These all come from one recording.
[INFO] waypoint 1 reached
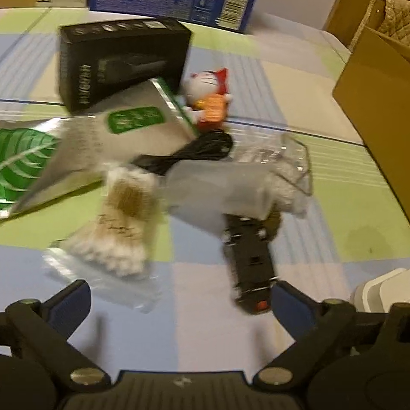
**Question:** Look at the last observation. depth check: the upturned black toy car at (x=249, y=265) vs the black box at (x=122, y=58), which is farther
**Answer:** The black box

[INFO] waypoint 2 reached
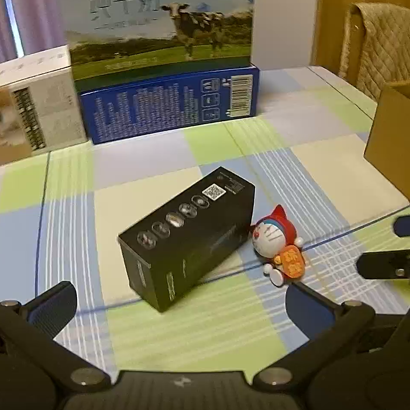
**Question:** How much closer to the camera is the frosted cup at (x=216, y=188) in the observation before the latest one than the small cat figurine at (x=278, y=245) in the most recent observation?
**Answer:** 72 millimetres

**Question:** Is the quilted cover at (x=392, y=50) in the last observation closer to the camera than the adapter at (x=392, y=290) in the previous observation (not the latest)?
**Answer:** No

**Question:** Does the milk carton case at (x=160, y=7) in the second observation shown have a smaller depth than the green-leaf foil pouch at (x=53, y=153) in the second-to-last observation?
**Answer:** No

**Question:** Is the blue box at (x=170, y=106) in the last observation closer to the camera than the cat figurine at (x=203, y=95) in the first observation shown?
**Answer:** No

